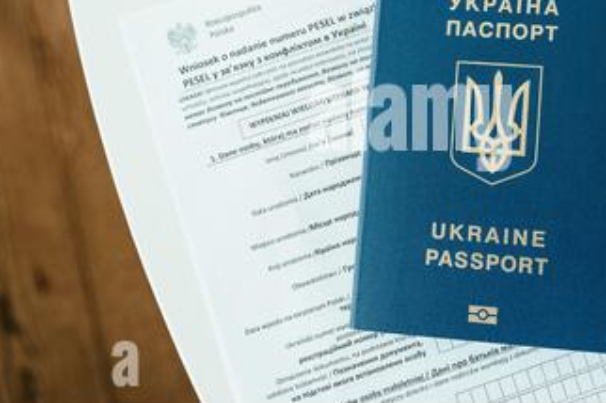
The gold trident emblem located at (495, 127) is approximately 2.1 cm in width.
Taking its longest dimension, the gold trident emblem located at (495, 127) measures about 3.4 cm.
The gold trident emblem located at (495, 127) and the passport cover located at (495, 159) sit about 1.1 cm from each other.
